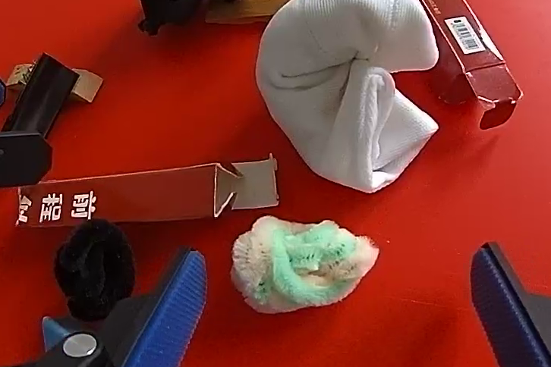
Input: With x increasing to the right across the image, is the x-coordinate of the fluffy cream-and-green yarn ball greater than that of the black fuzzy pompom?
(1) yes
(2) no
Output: (1) yes
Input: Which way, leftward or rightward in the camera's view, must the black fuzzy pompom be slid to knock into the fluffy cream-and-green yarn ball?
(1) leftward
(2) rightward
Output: (2) rightward
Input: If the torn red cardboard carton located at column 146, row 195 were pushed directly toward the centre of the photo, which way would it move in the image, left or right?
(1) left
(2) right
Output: (2) right
